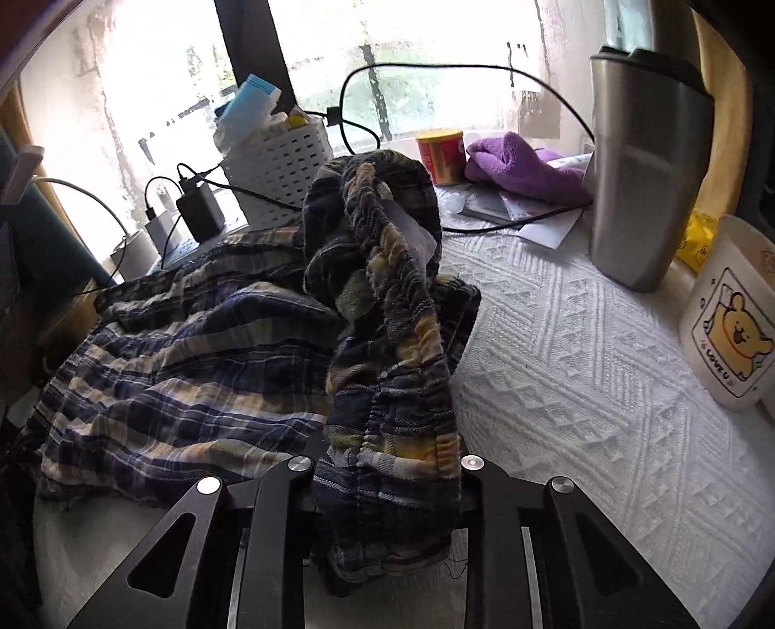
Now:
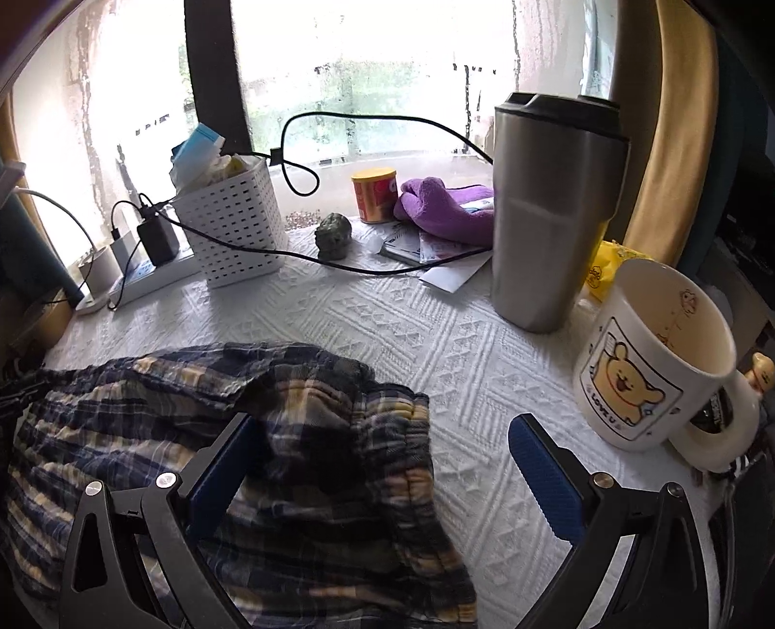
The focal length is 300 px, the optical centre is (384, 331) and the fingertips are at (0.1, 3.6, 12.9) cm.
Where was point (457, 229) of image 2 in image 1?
[543, 186]
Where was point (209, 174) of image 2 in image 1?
[266, 129]
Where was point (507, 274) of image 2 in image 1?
[612, 227]
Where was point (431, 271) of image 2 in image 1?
[525, 228]
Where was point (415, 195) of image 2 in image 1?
[492, 152]
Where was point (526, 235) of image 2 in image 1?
[634, 186]
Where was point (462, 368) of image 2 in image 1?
[583, 327]
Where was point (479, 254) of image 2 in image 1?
[569, 212]
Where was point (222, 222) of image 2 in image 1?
[282, 182]
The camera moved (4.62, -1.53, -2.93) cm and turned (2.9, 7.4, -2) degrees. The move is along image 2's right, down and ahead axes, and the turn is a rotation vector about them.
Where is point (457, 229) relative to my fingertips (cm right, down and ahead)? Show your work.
In image 1: (543, 186)
Lens distortion: too large to triangulate
Depth by eye: about 25.8 cm
Right of the camera: about 6.6 cm
Down from the camera: about -9.4 cm
Offset = (right, down, depth) - fingertips = (6.6, -9.4, 25.8) - (0.1, 3.6, 12.9) = (6.5, -13.0, 12.9) cm
Is that point where the fingertips would close? no
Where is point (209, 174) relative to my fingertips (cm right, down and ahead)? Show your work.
In image 1: (266, 129)
Lens distortion: too large to triangulate
Depth by eye: about 21.9 cm
Right of the camera: about -16.5 cm
Down from the camera: about -14.9 cm
Offset = (right, down, depth) - fingertips = (-16.5, -14.9, 21.9) - (0.1, 3.6, 12.9) = (-16.6, -18.5, 9.0) cm
Is that point where the fingertips would close? no
